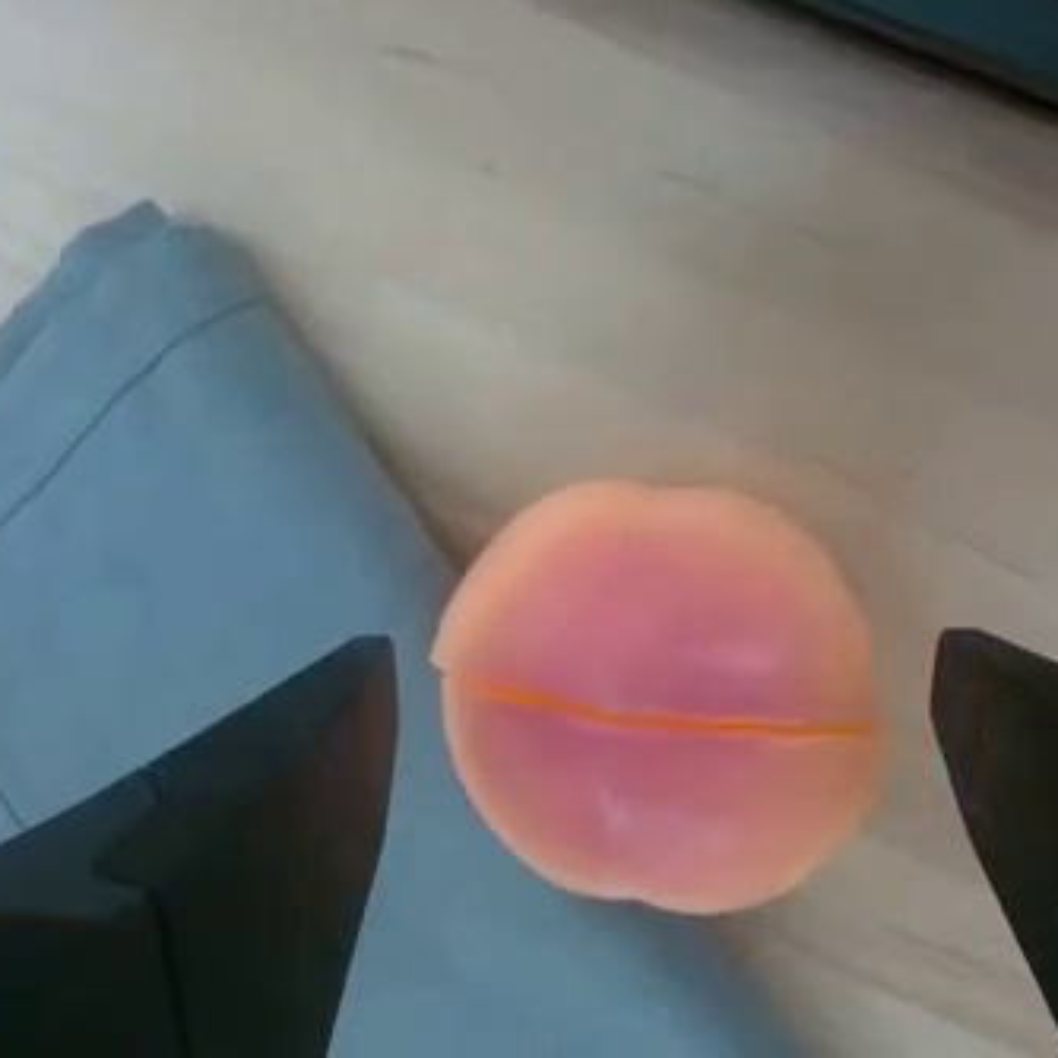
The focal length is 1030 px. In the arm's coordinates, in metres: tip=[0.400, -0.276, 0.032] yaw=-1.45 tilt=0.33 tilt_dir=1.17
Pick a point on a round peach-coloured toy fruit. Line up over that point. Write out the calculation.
Round peach-coloured toy fruit: at (654, 635)
Spot straight below the gripper: (669, 666)
Offset right in the image ≈ -0.002 m
Offset up in the image ≈ 0.003 m
Image right, in the arm's axes = (cos(yaw), sin(yaw)) = (cos(-1.45), sin(-1.45)) = (0.121, -0.993)
Image up, in the arm's axes = (-sin(yaw), cos(yaw)) = (0.993, 0.121)
Move = offset right · image right + offset up · image up = -0.002 · (0.121, -0.993) + 0.003 · (0.993, 0.121) = (0.003, 0.002) m
New position = tip + move = (0.400, -0.276) + (0.003, 0.002) = (0.403, -0.274) m
Distance to move = √(0.003² + 0.002²) = 0.004 m
Lined up already (within 0.02 m)? 0.004 < 0.02, so yes
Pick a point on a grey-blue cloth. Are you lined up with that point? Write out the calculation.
Grey-blue cloth: at (134, 533)
Spot straight below the gripper: (669, 666)
Offset right in the image ≈ -0.084 m
Offset up in the image ≈ 0.003 m
Image right, in the arm's axes = (cos(yaw), sin(yaw)) = (cos(-1.45), sin(-1.45)) = (0.121, -0.993)
Image up, in the arm's axes = (-sin(yaw), cos(yaw)) = (0.993, 0.121)
Move = offset right · image right + offset up · image up = -0.084 · (0.121, -0.993) + 0.003 · (0.993, 0.121) = (-0.007, 0.084) m
New position = tip + move = (0.400, -0.276) + (-0.007, 0.084) = (0.393, -0.192) m
Distance to move = √((-0.007)² + 0.084²) = 0.084 m
Lined up (within 0.02 m)? 0.084 ≥ 0.02, so no
